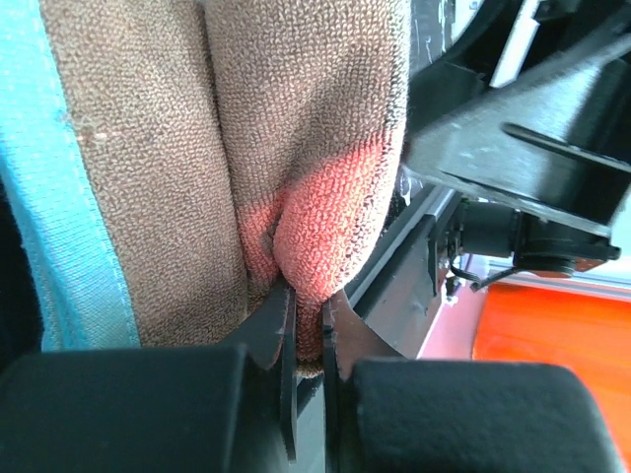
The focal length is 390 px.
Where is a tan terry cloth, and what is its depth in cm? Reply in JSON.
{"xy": [281, 184], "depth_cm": 11.5}
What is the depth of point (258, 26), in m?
0.096
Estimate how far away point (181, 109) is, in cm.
9.6
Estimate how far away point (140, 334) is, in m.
0.095
